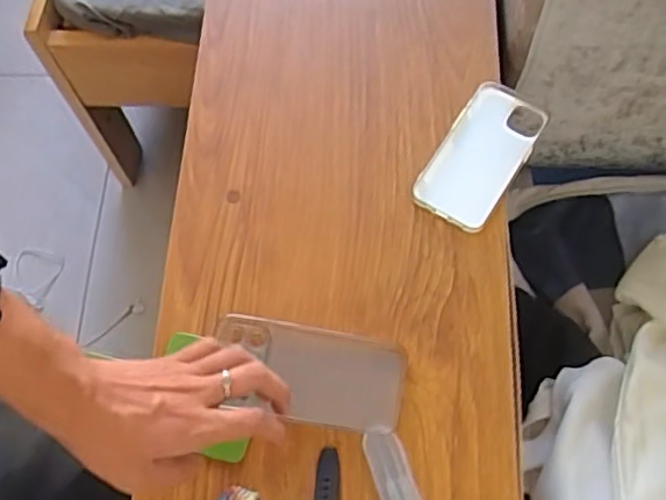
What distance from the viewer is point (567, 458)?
61.8cm

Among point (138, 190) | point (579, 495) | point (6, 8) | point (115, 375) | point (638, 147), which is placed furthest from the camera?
point (6, 8)

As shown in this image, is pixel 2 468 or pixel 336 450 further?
pixel 2 468

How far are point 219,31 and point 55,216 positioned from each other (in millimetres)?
1087

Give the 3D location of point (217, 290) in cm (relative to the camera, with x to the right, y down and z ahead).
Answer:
(-10.0, 3.5, 60.6)

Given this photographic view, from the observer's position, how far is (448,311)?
585mm

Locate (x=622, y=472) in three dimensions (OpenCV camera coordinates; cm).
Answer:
(24.8, 19.1, 59.0)

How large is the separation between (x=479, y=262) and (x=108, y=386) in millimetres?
318

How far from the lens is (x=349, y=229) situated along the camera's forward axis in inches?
24.45

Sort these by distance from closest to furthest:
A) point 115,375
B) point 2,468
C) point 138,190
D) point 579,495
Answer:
1. point 115,375
2. point 579,495
3. point 2,468
4. point 138,190

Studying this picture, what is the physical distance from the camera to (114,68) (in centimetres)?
100.8

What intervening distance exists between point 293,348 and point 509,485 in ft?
0.657

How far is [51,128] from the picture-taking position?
61.91 inches

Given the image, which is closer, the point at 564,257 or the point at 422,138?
the point at 422,138

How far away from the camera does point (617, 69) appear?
25.83 inches

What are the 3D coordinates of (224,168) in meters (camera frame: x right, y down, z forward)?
(-0.101, -0.076, 0.648)

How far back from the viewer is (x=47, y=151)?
1.600 m

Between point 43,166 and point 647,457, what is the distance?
1.439 m

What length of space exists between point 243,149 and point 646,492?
0.468m

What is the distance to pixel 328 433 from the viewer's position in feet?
1.783

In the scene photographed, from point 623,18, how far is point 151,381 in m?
0.499

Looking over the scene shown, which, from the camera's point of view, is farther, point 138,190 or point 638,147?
point 138,190

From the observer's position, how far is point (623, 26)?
615 mm
